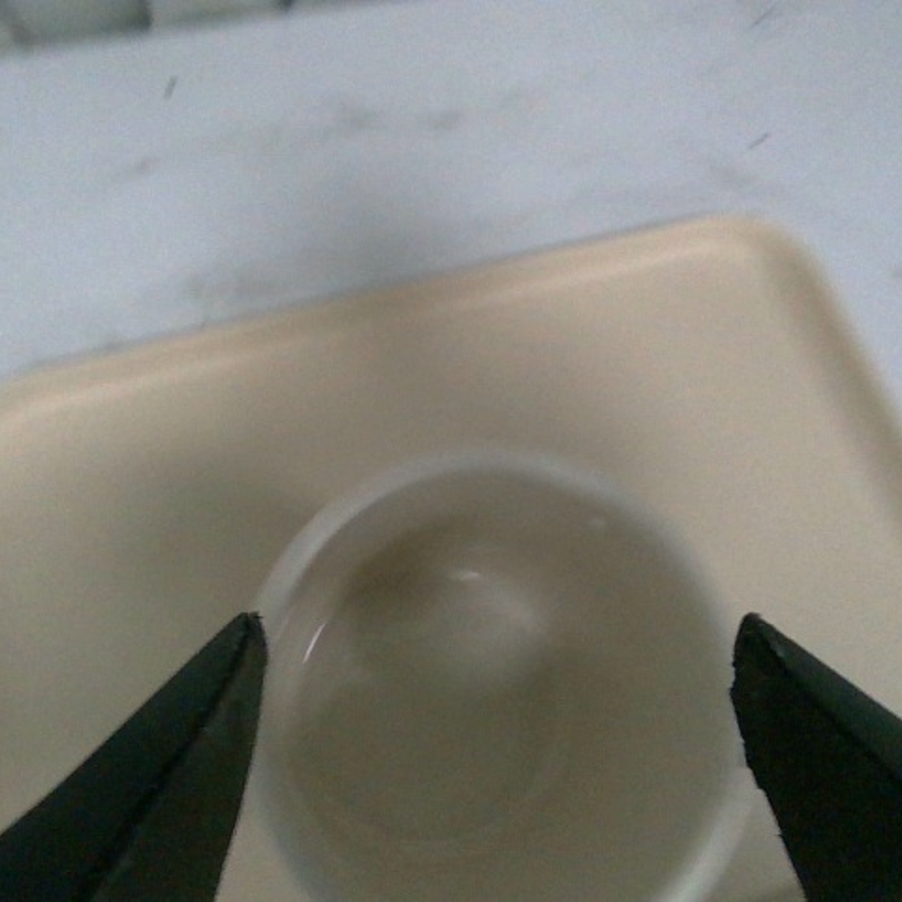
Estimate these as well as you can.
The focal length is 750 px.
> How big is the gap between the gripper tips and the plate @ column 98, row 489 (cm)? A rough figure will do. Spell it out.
Seventeen centimetres
